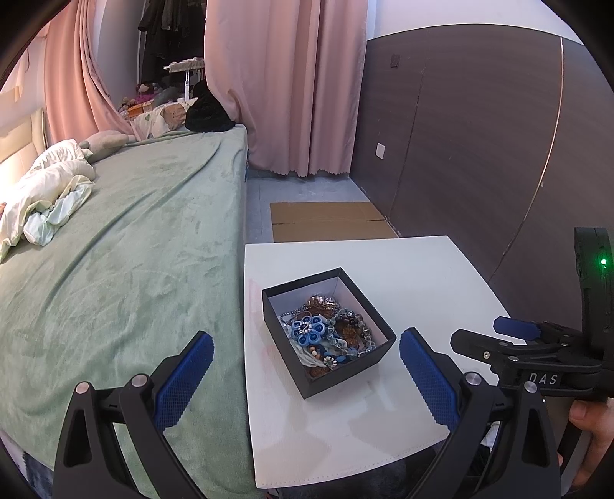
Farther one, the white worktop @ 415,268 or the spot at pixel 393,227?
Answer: the spot at pixel 393,227
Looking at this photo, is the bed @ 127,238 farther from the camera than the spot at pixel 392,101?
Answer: nope
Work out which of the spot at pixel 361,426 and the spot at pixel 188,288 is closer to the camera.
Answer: the spot at pixel 361,426
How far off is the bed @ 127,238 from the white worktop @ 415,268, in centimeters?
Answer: around 59.7 cm
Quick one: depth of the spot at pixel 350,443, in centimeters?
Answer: around 18.8 cm
